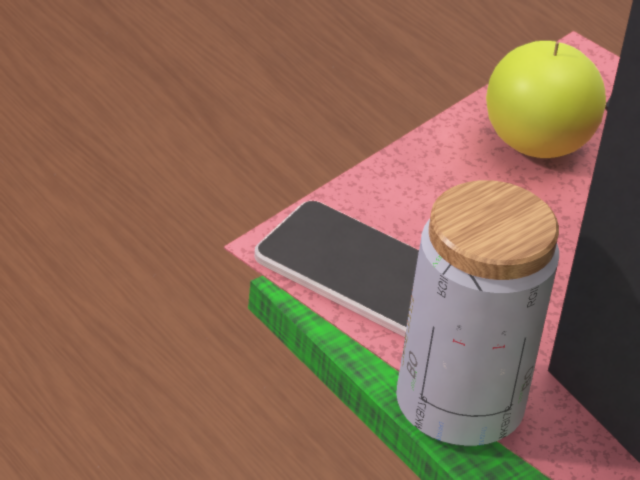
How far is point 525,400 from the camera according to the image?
1.21 meters

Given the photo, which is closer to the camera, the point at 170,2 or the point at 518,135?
the point at 518,135

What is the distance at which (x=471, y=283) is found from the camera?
112.2 cm

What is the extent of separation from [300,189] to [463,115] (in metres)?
1.04

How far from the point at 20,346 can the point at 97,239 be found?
0.659ft

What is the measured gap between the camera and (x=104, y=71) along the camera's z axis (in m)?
2.64

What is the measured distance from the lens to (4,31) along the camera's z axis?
2683 mm

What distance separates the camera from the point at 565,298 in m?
1.22

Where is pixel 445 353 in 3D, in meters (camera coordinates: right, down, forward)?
(0.072, 0.065, 1.160)

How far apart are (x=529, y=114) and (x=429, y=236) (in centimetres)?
26.7

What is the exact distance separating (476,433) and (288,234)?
211 millimetres

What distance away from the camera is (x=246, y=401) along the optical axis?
2207 millimetres

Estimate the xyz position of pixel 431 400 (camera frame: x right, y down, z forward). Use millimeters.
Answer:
(66, 95, 1188)

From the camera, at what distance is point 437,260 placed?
113.3 cm

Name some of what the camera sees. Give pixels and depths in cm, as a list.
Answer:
- jar [477,312]: 113.2 cm

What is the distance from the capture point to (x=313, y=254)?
131.6 cm

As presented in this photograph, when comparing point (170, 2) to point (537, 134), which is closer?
point (537, 134)

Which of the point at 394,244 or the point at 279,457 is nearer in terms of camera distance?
the point at 394,244
